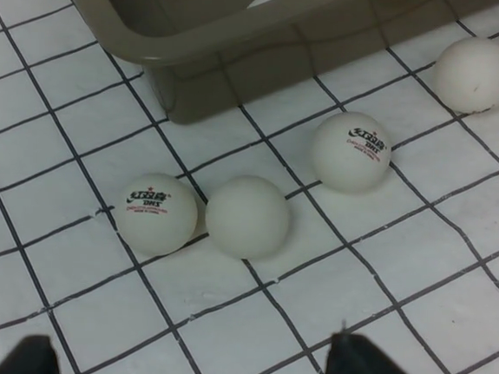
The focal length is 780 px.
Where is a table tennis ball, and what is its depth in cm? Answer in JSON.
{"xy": [249, 207], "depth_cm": 35.6}
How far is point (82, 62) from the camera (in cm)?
46.8
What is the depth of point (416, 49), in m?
0.455
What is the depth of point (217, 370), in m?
0.347
